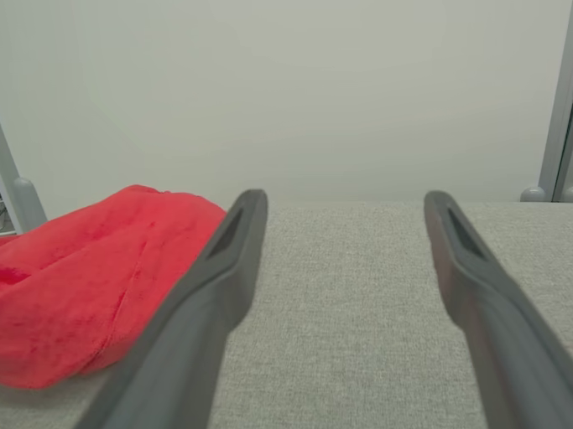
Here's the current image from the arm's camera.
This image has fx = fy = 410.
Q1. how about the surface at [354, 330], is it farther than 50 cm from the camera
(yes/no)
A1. No

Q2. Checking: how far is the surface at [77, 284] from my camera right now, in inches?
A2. 9.8 in

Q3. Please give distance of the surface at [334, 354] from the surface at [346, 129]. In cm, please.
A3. 49.3 cm

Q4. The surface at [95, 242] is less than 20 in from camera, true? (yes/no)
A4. Yes

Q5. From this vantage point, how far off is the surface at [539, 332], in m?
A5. 0.063 m

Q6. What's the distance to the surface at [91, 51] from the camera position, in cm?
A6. 72.0 cm

